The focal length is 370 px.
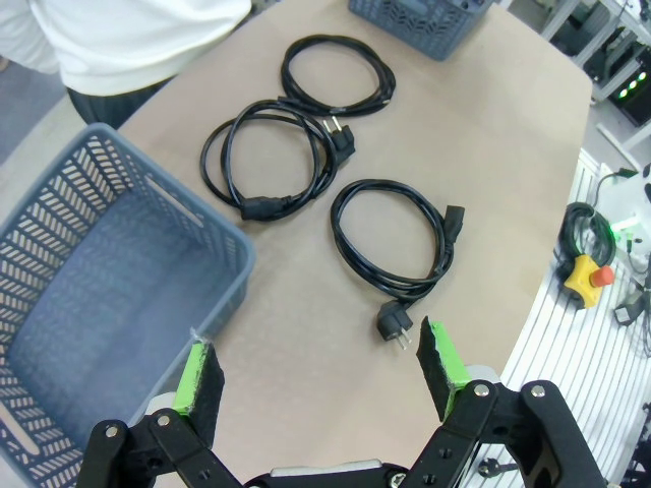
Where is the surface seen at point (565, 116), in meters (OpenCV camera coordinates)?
(0.464, -0.260, 0.582)

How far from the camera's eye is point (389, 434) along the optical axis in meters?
0.38

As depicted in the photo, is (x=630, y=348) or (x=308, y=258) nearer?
(x=308, y=258)

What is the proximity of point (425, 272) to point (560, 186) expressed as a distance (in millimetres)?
312

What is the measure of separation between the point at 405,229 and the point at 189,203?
10.37 inches

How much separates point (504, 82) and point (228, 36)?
1.594 feet

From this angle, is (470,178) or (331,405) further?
(470,178)

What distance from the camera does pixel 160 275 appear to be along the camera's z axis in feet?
1.27

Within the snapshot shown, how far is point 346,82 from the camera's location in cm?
50.8

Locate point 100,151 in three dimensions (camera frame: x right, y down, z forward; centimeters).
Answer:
(-23.1, -10.0, 31.8)

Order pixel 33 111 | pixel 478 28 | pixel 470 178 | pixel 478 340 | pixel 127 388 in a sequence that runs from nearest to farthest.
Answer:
pixel 127 388 < pixel 478 340 < pixel 470 178 < pixel 478 28 < pixel 33 111

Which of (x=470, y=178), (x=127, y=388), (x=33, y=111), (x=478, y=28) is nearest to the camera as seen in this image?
(x=127, y=388)

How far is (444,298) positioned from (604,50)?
2.43 meters

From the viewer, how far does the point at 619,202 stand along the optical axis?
25.68 inches

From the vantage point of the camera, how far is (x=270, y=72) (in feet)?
1.62

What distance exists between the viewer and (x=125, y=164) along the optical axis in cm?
33.3

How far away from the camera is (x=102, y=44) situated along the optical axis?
0.38 meters

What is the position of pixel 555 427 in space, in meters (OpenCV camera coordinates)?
(0.059, 0.046, 0.075)

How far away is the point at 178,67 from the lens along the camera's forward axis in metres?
0.47

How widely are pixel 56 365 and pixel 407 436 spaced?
1.361ft

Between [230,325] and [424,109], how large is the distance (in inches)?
16.07

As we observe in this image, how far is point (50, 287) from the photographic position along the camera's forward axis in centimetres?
35.5

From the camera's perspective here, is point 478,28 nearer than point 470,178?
No
